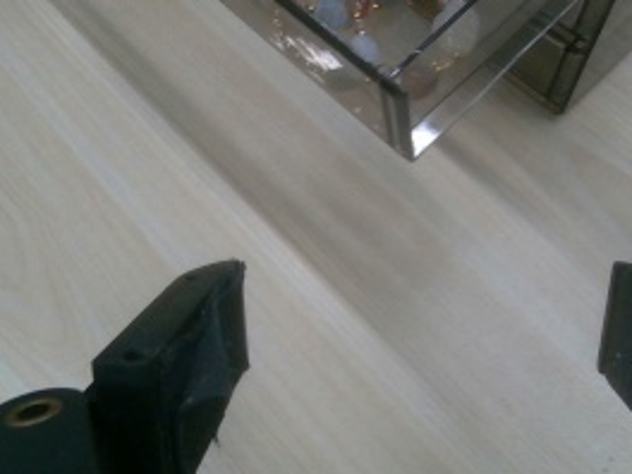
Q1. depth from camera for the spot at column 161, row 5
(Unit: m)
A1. about 0.255 meters

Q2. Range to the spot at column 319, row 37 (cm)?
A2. about 11.3 centimeters

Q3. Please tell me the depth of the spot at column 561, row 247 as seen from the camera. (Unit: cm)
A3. about 18.1 centimeters

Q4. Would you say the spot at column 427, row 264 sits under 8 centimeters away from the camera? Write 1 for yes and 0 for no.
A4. 0

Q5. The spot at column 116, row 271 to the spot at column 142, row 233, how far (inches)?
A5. about 0.7 inches

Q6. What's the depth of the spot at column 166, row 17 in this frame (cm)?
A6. about 25.1 centimeters

